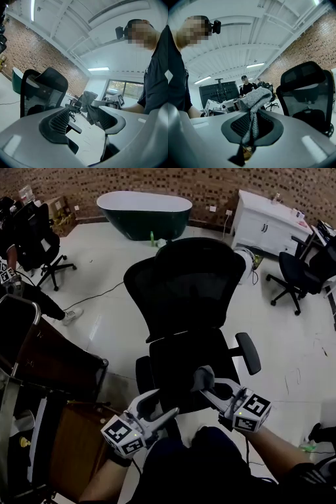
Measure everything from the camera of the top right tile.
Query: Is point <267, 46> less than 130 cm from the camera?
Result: no
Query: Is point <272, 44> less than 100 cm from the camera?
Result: no
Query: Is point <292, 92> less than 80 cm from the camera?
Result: yes
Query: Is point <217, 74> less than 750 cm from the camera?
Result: yes
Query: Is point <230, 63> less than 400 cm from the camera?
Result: yes
